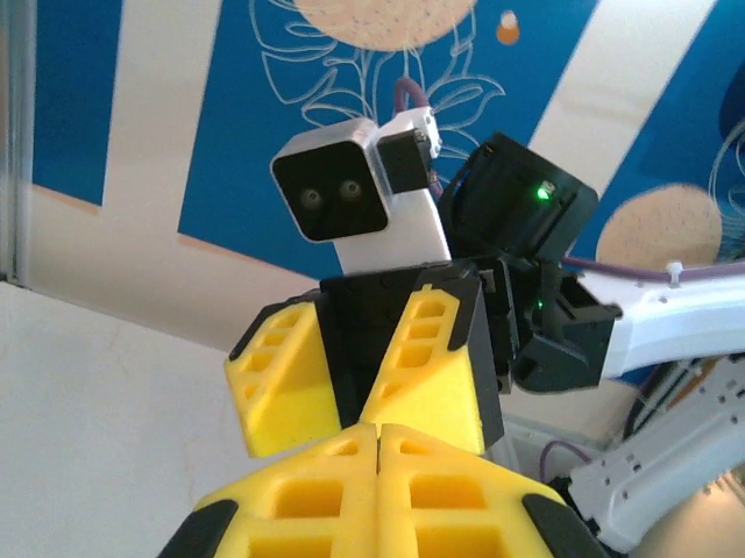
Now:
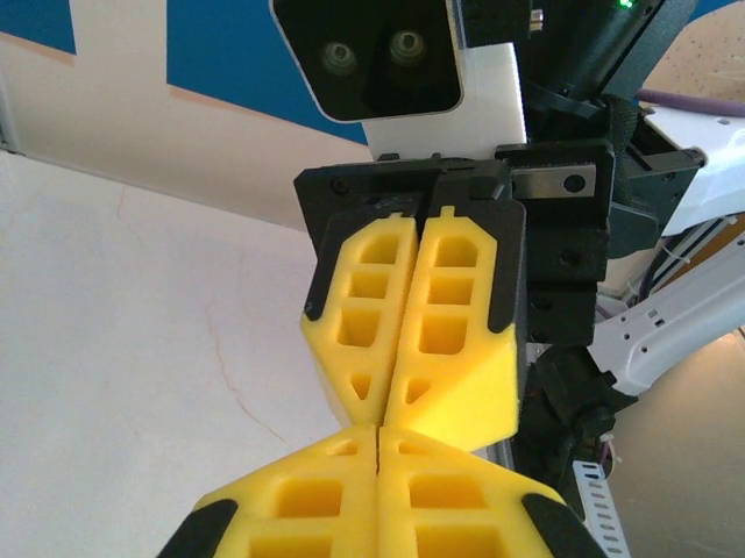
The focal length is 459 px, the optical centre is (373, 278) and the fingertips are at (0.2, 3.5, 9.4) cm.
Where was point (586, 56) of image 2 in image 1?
[522, 227]
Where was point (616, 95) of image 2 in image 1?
[546, 258]
